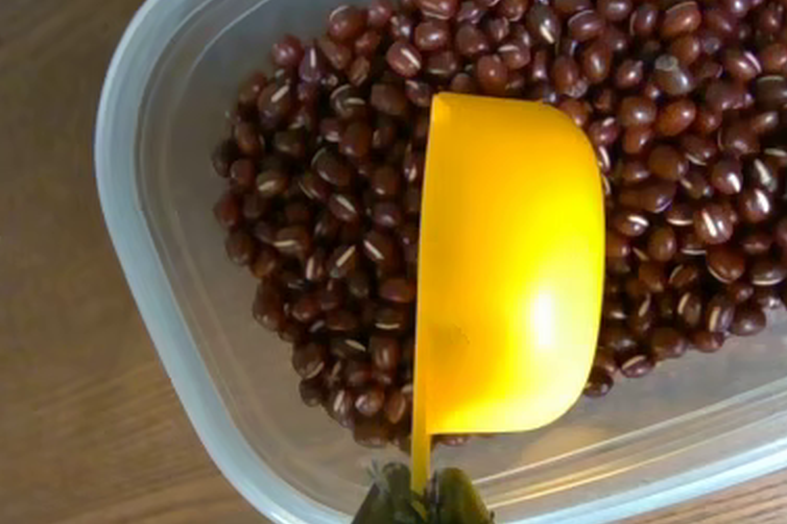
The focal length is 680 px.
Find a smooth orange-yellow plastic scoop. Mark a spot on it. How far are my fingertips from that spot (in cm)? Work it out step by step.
Where the fingertips would meet: at (431, 500), depth ~ 9.5 cm
Smooth orange-yellow plastic scoop: at (514, 203), depth ~ 10.0 cm
Ahead = object depth - fingertip depth = 10.0 - 9.5 = 0.5 cm
Right of the fingertips ~ 1.2 cm
Down from the fingertips ~ -4.2 cm
Straight-line distance = sqrt(ahead**2 + right**2 + down**2) = sqrt(0.5**2 + 1.2**2 + (-4.2)**2) = 4.4 cm
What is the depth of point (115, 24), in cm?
20.8
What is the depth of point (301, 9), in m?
0.132
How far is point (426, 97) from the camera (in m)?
0.138
